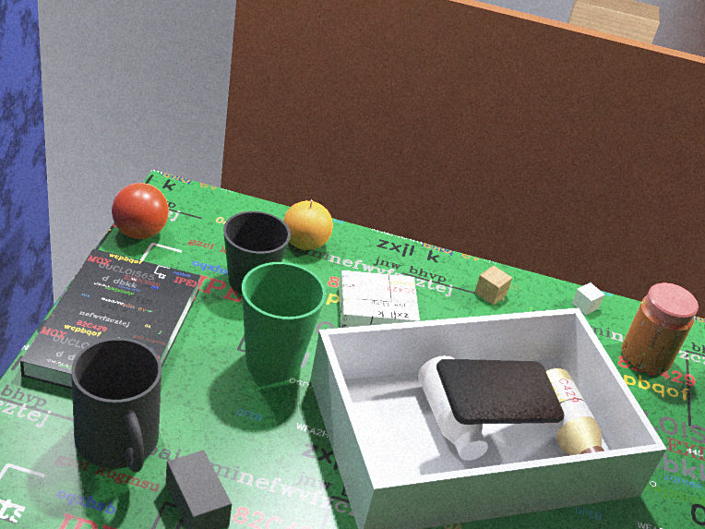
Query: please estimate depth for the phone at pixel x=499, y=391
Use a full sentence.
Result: The phone at pixel x=499, y=391 is at a depth of 992 millimetres.
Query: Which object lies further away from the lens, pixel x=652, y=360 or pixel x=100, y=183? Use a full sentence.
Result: Checking pixel x=652, y=360 against pixel x=100, y=183, the farther from the camera turns out to be pixel x=100, y=183.
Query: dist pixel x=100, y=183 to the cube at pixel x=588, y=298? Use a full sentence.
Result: The estimated distance from the cube at pixel x=588, y=298 to pixel x=100, y=183 is 1809 millimetres.
